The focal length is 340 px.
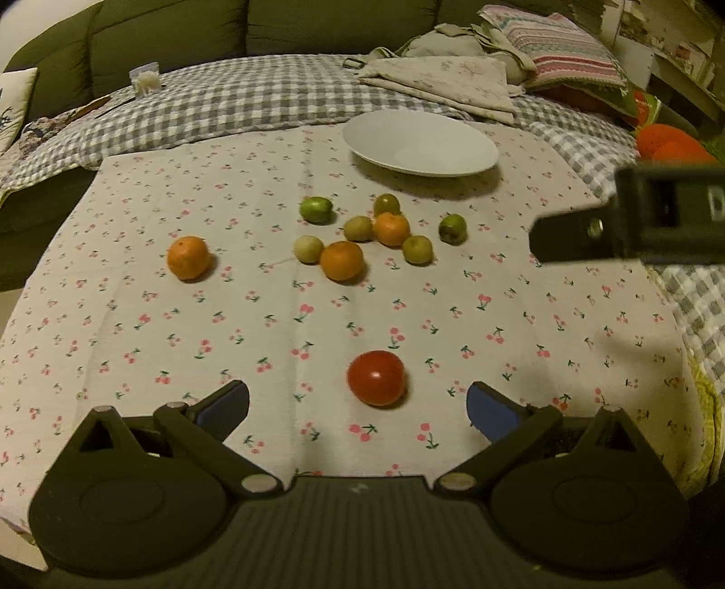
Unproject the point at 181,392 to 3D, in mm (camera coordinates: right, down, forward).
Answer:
(-130, 65, 220)

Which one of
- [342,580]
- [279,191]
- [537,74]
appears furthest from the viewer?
[537,74]

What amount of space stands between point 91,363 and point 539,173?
583 millimetres

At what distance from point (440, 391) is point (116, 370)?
0.848ft

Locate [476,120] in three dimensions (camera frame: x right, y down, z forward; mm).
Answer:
(217, -336, 526)

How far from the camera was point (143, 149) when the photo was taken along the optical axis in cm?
45.7

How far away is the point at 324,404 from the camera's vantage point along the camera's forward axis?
0.219 meters

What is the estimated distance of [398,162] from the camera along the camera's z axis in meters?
0.419

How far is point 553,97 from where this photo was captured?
0.603 meters

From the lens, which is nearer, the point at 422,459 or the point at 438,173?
the point at 422,459

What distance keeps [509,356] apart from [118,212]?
0.486 metres

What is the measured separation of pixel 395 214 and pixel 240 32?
91.6 cm

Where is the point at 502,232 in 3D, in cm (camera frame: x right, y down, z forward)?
(15.7, -7.8, 33.9)

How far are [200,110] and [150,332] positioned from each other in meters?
0.422

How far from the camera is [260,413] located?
8.35 inches

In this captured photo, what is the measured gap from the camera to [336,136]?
472 millimetres

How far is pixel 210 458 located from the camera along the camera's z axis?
0.067 m

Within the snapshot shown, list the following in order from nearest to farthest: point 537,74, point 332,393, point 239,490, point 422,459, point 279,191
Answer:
point 239,490 < point 422,459 < point 332,393 < point 279,191 < point 537,74

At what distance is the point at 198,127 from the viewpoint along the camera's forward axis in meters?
0.462

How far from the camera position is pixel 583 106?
23.58 inches

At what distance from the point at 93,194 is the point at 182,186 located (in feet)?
0.625

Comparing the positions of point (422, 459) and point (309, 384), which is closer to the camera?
point (422, 459)
